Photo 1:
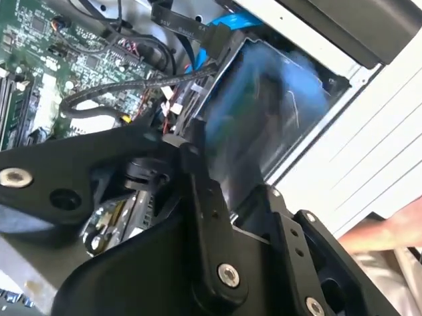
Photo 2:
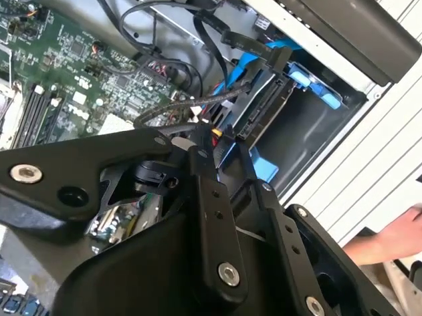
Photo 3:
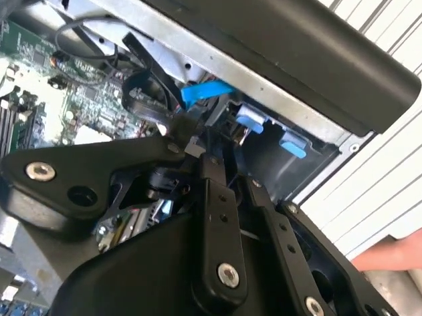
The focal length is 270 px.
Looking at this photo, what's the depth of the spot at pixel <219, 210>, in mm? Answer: 87 millimetres
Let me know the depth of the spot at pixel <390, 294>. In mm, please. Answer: 667 millimetres
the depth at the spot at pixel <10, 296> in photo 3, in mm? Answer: 334 millimetres
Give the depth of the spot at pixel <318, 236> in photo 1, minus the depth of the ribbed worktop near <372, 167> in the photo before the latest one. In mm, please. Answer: -299 millimetres
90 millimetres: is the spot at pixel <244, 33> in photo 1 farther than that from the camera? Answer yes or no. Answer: Yes
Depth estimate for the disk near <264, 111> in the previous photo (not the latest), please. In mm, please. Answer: 212 millimetres
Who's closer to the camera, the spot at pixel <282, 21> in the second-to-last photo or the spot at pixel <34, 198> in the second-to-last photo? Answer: The spot at pixel <34, 198> in the second-to-last photo
